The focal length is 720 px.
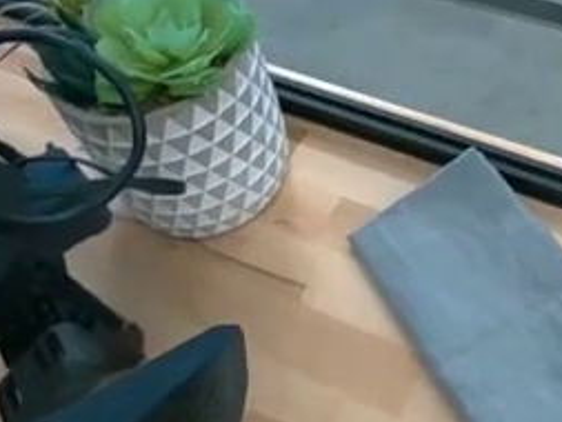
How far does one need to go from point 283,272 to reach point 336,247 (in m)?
0.040

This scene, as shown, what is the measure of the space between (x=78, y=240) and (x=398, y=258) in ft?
0.651

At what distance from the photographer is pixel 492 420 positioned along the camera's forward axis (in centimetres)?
40.6

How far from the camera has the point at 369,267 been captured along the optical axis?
0.487m

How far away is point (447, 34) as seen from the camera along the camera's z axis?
5.953ft

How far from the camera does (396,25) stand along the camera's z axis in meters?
1.866

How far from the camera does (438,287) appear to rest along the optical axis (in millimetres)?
463

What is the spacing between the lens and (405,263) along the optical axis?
477 mm

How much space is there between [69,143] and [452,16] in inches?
56.91

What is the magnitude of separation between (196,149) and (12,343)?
148 mm

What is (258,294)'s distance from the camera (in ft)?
1.647

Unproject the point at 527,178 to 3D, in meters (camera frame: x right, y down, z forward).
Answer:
(0.174, -0.023, 0.491)

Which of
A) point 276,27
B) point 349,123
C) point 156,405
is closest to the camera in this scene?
point 156,405

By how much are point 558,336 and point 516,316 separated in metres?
0.029

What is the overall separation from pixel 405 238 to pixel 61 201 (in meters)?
0.215

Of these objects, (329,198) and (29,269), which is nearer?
(29,269)

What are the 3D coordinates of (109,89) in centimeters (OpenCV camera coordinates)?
(-9.1, -6.6, 43.0)

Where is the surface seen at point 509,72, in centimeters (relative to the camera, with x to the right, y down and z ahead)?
(55.3, -33.8, 169.5)

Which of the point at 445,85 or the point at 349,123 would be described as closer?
the point at 349,123

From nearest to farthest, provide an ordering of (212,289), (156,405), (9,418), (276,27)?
1. (156,405)
2. (9,418)
3. (212,289)
4. (276,27)

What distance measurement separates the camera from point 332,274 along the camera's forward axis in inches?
19.61

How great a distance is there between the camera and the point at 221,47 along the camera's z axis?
44.1cm

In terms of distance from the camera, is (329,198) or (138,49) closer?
(138,49)
